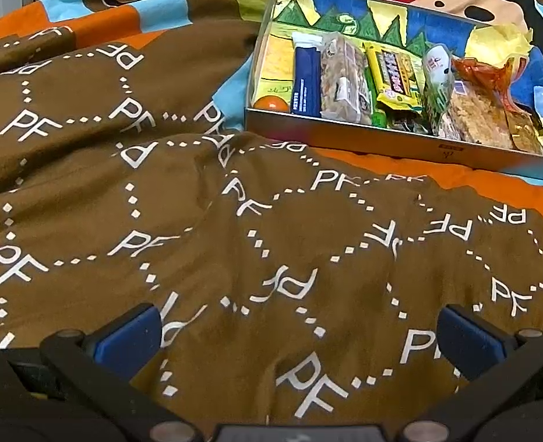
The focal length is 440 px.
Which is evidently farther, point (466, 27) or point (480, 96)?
point (466, 27)

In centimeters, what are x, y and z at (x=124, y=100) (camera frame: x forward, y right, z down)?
(28.1, -10.3, -8.3)

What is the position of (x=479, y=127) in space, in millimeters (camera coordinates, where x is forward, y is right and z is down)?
(371, 198, -88)

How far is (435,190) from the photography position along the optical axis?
1.060 feet

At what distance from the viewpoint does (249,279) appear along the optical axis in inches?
8.21

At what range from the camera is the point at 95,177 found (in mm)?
237

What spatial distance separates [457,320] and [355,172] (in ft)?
0.720

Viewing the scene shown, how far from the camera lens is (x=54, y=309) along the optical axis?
182 millimetres

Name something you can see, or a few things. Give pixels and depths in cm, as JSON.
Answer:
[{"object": "rice cake", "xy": [478, 116], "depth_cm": 38.2}, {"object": "blue bar", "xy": [306, 81], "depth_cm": 40.6}, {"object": "shallow grey box", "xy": [419, 147], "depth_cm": 35.7}, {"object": "yellow packet", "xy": [393, 81], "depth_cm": 39.3}, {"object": "small orange ball", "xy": [272, 103], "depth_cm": 35.9}, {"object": "nut bar", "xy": [344, 84], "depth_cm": 36.4}]

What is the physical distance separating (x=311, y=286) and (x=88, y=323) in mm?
104

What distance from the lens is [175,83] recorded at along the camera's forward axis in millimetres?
322

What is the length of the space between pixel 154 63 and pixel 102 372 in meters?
0.296

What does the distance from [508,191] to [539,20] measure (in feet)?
1.202

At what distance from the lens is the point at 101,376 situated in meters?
0.076

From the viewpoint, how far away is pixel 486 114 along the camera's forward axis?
1.279 feet

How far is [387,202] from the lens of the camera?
0.929ft

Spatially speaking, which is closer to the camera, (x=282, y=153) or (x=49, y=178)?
(x=49, y=178)

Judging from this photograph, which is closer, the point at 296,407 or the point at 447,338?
the point at 447,338
